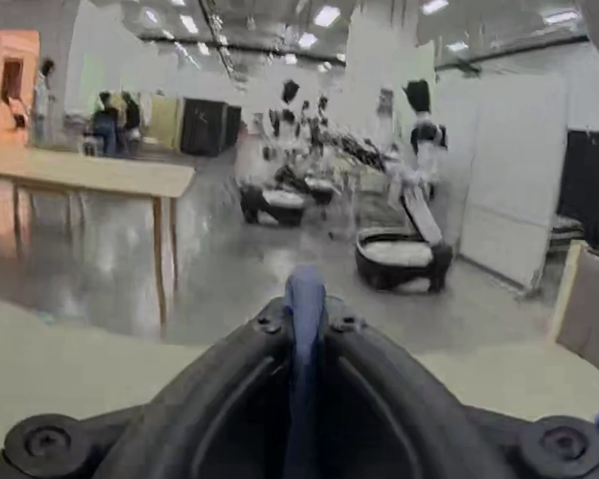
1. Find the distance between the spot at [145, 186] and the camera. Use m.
1.62 m.
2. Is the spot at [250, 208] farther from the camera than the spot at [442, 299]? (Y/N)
Y.
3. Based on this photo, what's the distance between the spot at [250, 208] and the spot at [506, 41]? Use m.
8.18 m.
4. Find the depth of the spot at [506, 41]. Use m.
7.09 m.
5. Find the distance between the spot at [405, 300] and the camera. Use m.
2.48 m.
